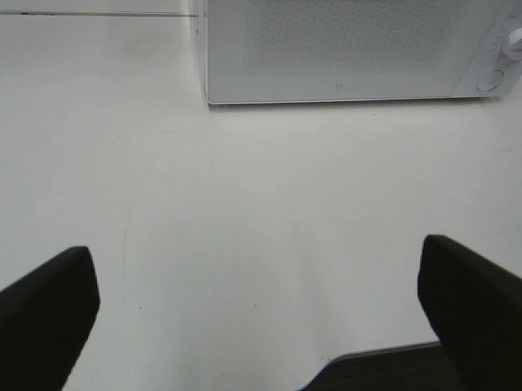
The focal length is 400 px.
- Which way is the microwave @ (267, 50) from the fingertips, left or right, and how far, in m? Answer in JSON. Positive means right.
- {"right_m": 0.014}
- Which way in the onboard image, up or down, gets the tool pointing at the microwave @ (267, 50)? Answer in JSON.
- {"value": "up"}
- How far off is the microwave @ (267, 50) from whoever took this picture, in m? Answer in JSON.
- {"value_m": 0.468}
